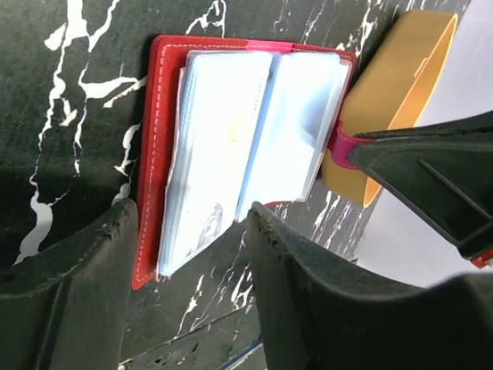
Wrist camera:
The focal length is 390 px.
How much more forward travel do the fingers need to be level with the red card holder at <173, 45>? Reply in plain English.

3.0 cm ahead.

